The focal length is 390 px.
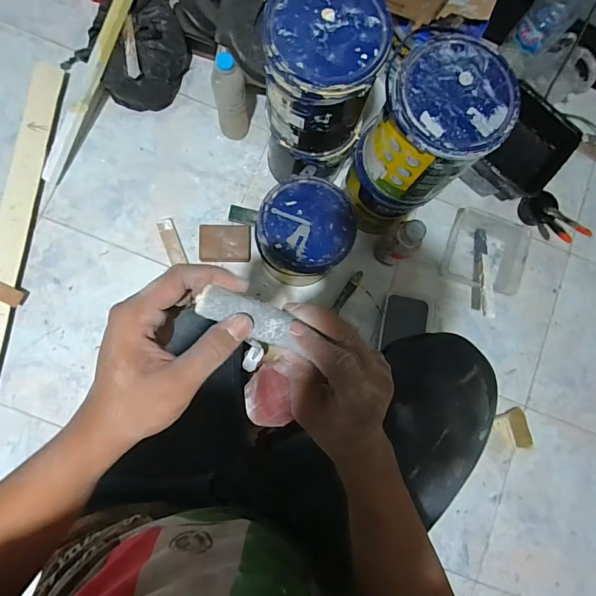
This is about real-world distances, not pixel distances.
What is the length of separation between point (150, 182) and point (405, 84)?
60.7 centimetres

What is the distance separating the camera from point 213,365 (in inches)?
10.28

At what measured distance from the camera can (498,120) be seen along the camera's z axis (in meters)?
0.546

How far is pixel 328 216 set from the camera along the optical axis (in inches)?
28.16

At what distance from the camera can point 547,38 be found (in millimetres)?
823

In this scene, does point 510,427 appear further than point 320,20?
Yes

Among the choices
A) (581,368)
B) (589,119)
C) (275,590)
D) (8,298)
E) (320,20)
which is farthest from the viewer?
(589,119)

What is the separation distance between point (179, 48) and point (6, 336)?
728 mm

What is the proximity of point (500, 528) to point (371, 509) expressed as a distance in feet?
2.371

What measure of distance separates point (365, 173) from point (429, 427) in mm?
486

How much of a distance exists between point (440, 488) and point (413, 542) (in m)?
0.129

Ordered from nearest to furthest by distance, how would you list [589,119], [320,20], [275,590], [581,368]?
[275,590] → [320,20] → [581,368] → [589,119]

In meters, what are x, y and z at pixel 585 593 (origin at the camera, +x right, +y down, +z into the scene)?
(0.641, 0.660, 0.864)

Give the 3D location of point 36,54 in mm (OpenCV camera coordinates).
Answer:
(-609, -568, 903)

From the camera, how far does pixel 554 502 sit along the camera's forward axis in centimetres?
87.3

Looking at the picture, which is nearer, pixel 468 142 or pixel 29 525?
pixel 29 525

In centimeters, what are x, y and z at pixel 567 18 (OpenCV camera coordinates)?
(54.1, -56.1, 77.7)

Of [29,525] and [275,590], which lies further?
[275,590]

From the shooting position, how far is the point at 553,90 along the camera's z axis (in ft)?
3.141

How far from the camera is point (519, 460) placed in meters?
0.871

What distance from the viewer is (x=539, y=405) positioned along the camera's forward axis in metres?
0.902

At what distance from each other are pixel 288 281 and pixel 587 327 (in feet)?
2.368

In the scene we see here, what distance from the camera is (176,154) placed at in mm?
900
